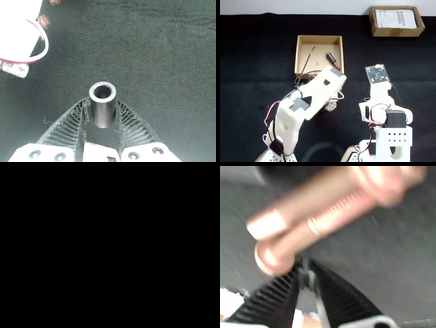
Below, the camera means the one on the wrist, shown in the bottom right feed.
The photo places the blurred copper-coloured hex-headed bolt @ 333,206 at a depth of 76 millimeters.
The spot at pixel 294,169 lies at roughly 85 millimeters from the camera.
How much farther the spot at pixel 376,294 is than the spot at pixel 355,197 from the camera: 76 millimeters.
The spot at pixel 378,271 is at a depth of 125 millimeters.
